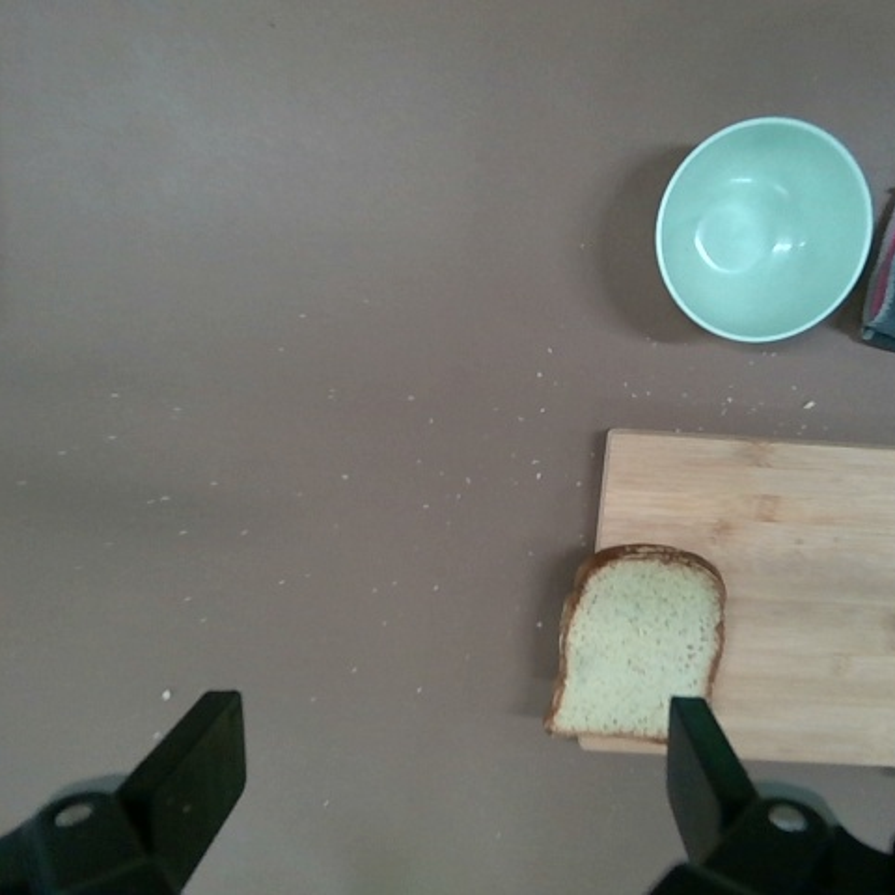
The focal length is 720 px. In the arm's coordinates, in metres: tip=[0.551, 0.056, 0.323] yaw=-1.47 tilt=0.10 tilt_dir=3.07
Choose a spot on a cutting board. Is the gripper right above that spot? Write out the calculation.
Cutting board: at (823, 560)
Going straight down, the gripper lands at: (497, 433)
Gap right in the picture ≈ 0.219 m
Gap up in the picture ≈ -0.088 m
Picture right, in the arm's axes = (cos(yaw), sin(yaw)) = (cos(-1.47), sin(-1.47)) = (0.101, -0.995)
Picture up, in the arm's axes = (-sin(yaw), cos(yaw)) = (0.995, 0.101)
Move = gap right × picture right + gap up × picture up = 0.219 × (0.101, -0.995) + (-0.088) × (0.995, 0.101) = (-0.065, -0.227) m
New position = tip + move = (0.551, 0.056) + (-0.065, -0.227) = (0.486, -0.171) m
Length of the move = √((-0.065)² + (-0.227)²) = 0.236 m
Lined up (within 0.02 m)? 0.236 ≥ 0.02, so no
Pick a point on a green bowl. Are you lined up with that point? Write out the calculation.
Green bowl: at (763, 228)
Going straight down, the gripper lands at: (497, 433)
Gap right in the picture ≈ 0.165 m
Gap up in the picture ≈ 0.128 m
Picture right, in the arm's axes = (cos(yaw), sin(yaw)) = (cos(-1.47), sin(-1.47)) = (0.101, -0.995)
Picture up, in the arm's axes = (-sin(yaw), cos(yaw)) = (0.995, 0.101)
Move = gap right × picture right + gap up × picture up = 0.165 × (0.101, -0.995) + 0.128 × (0.995, 0.101) = (0.144, -0.151) m
New position = tip + move = (0.551, 0.056) + (0.144, -0.151) = (0.695, -0.095) m
Length of the move = √(0.144² + (-0.151)²) = 0.209 m
Lined up (within 0.02 m)? 0.209 ≥ 0.02, so no
